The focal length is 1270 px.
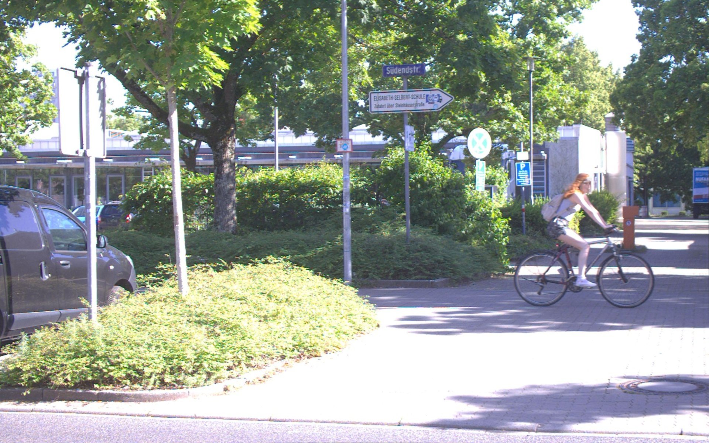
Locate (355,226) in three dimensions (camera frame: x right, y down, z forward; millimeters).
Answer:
(48, 133, 18998)

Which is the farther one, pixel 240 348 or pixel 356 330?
pixel 356 330

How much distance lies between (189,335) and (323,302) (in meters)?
2.54

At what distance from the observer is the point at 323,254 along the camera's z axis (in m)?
19.7

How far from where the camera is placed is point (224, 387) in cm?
1071

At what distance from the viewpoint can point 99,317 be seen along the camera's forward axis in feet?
37.3

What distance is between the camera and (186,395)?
10362 mm

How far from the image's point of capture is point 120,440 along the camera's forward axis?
8.84m

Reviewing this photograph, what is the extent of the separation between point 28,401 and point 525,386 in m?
4.19

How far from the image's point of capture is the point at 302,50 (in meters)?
21.7

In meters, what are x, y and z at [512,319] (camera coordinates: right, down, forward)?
(1.93, 1.22, 15.25)

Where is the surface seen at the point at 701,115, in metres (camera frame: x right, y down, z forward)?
(14.72, -4.23, 53.25)

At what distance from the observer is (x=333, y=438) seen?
8.85 meters

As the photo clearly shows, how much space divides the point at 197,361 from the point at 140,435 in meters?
1.74

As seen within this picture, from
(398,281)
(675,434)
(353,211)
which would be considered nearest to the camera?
(675,434)

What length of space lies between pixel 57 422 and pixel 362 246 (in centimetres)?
1043

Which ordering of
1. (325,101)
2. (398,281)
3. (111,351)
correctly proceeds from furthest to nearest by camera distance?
1. (325,101)
2. (398,281)
3. (111,351)

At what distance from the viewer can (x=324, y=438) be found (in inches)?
347

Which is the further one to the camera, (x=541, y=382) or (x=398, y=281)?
(x=398, y=281)

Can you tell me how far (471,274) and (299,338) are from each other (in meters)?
8.60

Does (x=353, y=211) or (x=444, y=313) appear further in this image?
(x=353, y=211)

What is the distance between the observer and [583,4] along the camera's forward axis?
36.6 m

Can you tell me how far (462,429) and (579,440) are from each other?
34.0 inches
